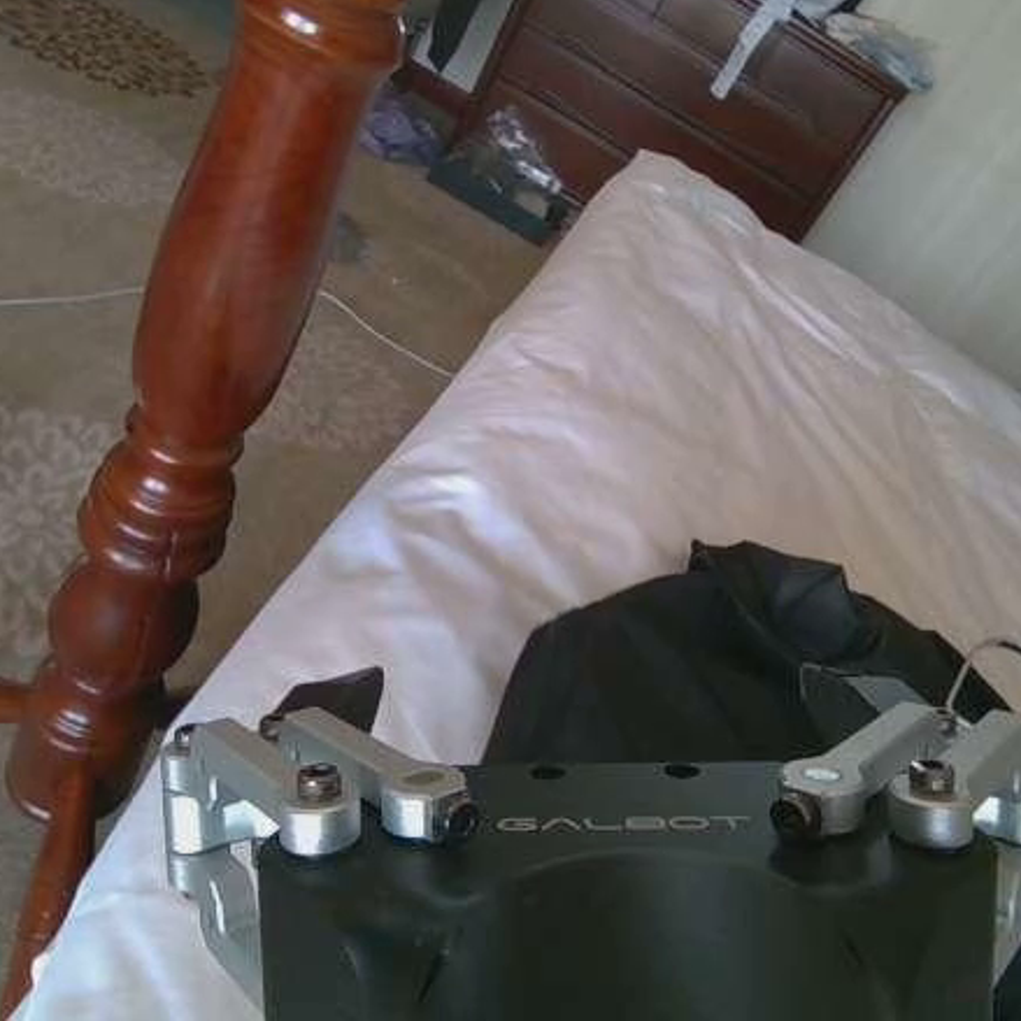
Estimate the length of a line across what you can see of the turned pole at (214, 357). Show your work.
Actual size ≈ 8.7 cm
Edges: (138, 335), (279, 377)
Apparent size = √((279 − 138)² + (377 − 335)²) = 147 px
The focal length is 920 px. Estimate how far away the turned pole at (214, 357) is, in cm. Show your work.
Depth = focal length × actual size ÷ apparent size = 920 × 8.7 ÷ 147 = 54.4 cm
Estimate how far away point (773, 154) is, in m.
2.880
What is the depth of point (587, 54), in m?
2.848
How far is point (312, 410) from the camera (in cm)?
166.2
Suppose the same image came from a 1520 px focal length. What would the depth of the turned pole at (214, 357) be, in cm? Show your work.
Depth = focal length × actual size ÷ apparent size = 1520 × 8.7 ÷ 147 = 90.0 cm
